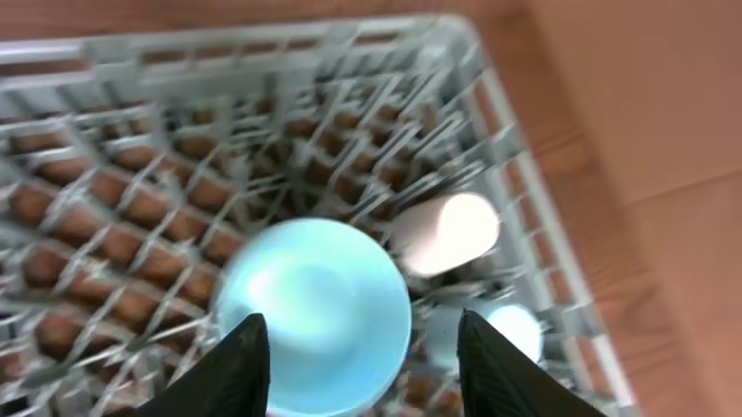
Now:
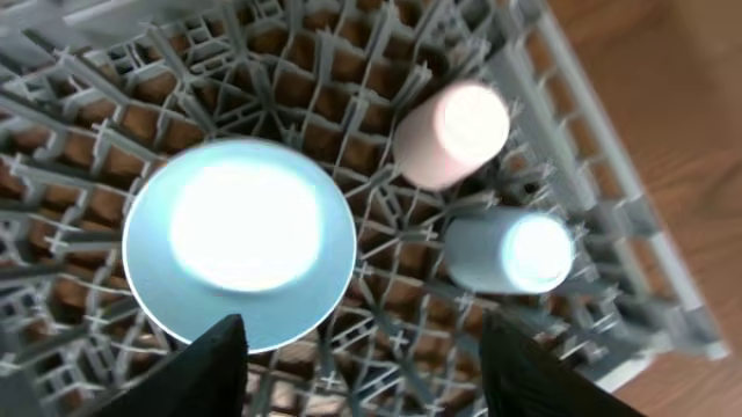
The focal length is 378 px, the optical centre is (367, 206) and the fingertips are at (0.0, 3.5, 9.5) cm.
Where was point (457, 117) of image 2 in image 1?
[454, 219]
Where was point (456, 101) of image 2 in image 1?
[456, 205]
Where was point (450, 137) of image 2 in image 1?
[445, 234]
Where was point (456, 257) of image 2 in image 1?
[437, 338]
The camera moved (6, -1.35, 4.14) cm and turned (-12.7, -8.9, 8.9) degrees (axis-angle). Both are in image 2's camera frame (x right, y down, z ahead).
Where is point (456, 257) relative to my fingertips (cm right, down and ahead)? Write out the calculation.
Match in image 1: (437, 338)
Lens distortion: small
With the camera's turn undone = (437, 338) rotated by (12.7, 8.9, -8.9) degrees = (508, 237)
Parallax in x = 508 - 456 = 52 px
Pixels from centre = 508 - 367 = 141 px
Depth = (focal length * move right - pixels from centre * move ahead) / parallax = (378 * 6 - 141 * 4.14) / 52 = (2268 - 583.74) / 52 = 1684.26 / 52 = 32.4 cm
Right of the camera = (x - centre x) * depth / focal length = (456 - 367) * 32.4 / 378 = 7.6 cm
Down from the camera = (y - centre y) * depth / focal length = (257 - 206) * 32.4 / 378 = 4.4 cm
Offset = (right, down, depth) - fingertips = (7.6, 4.4, 32.4) - (0.0, 3.5, 9.5) = (7.6, 0.9, 22.9) cm
Between the fingers? no
